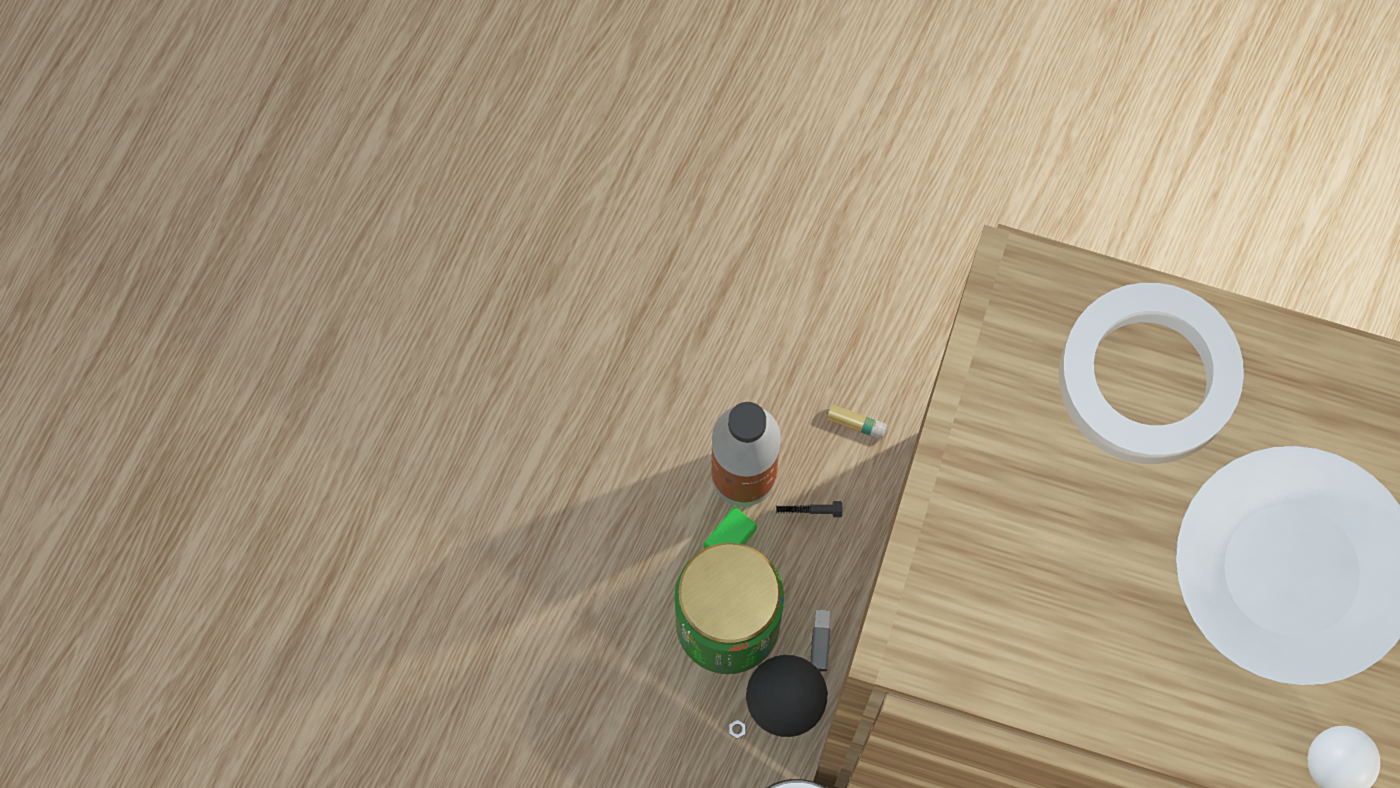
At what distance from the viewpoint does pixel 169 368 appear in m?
2.170

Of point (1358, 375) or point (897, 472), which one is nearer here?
point (1358, 375)

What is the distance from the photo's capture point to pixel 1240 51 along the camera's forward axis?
2251 mm

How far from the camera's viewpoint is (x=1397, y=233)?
2.204 meters

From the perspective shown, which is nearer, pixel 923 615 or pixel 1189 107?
pixel 923 615

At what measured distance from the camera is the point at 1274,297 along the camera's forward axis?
2.188m

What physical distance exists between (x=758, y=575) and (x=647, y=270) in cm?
33.9

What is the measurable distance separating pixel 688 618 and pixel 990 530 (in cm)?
43.3

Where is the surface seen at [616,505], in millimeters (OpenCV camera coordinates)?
(-71, 94, 2137)

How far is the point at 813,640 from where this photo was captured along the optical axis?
2092 millimetres

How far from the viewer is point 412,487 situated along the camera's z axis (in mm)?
2141

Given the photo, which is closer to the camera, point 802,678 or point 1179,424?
point 1179,424

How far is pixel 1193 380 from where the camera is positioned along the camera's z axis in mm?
1625

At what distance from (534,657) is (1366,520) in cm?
76.9

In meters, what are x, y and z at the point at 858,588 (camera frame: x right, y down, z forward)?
(0.133, 0.163, 2.117)

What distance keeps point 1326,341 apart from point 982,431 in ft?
0.760

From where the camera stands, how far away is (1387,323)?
2181mm
